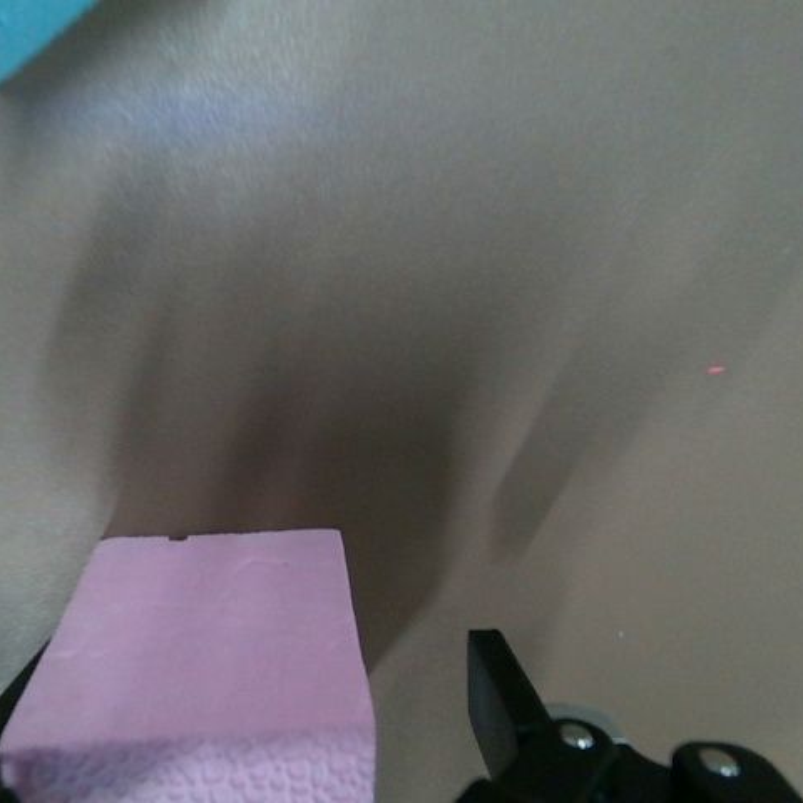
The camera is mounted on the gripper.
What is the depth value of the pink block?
11.2 cm.

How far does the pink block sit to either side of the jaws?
1.1 cm left.

